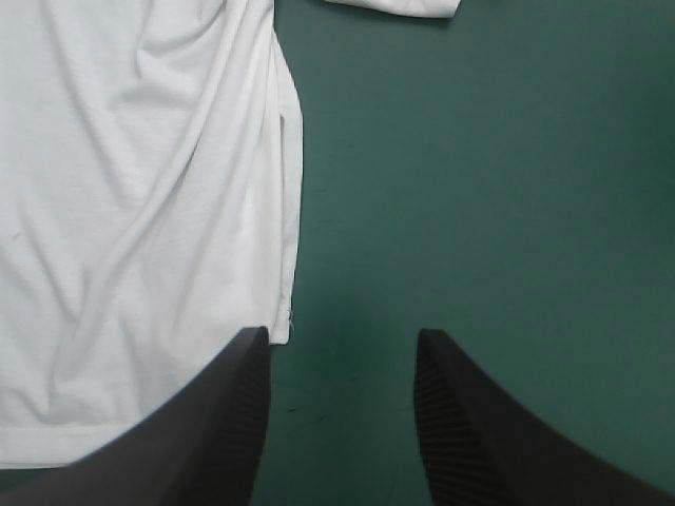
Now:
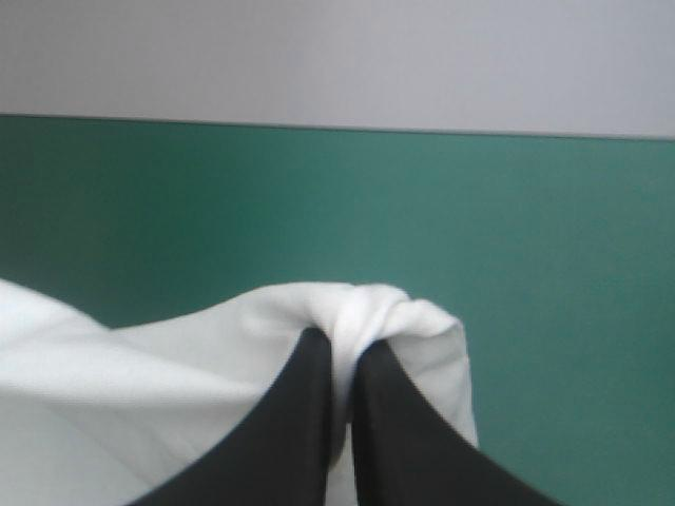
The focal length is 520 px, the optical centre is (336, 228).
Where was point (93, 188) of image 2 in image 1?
out of view
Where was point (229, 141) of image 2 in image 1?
out of view
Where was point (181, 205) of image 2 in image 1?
out of view
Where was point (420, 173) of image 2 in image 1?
out of view
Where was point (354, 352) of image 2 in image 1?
moved
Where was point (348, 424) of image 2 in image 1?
on the gripper
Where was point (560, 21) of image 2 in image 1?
out of view
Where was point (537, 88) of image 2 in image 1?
out of view
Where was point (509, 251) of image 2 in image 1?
out of view
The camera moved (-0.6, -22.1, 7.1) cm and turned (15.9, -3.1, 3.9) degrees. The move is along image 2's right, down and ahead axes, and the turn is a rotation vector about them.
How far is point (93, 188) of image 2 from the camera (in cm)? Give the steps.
Same point in image 1: out of view, so can't triangulate
Estimated depth ≈ 44.3 cm
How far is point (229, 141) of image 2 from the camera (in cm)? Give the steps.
Same point in image 1: out of view, so can't triangulate
Estimated depth ≈ 45.7 cm
